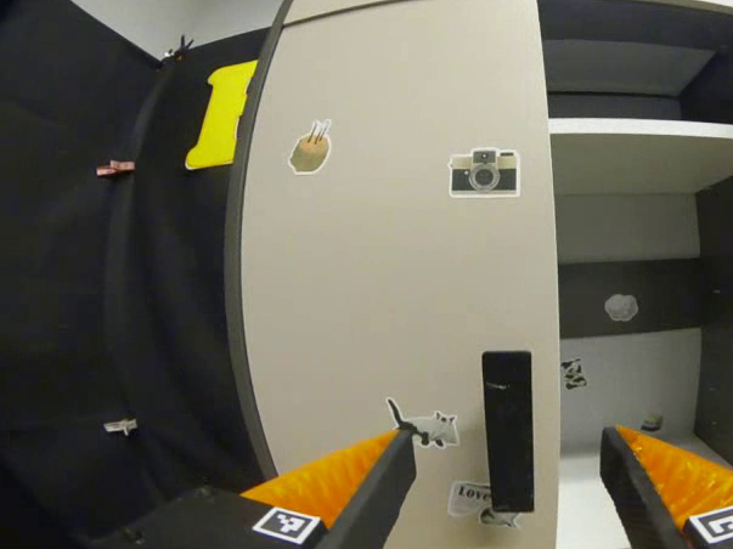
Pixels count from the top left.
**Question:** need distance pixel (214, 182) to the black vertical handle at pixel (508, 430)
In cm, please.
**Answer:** ~81.0 cm

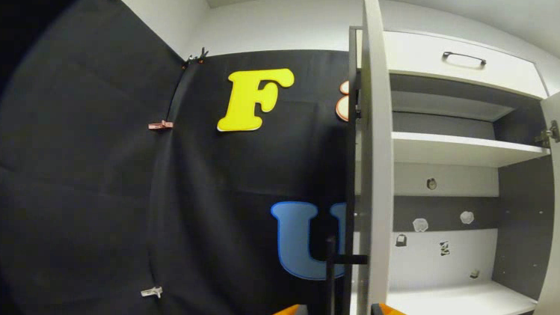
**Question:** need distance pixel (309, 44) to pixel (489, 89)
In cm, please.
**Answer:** ~83.2 cm

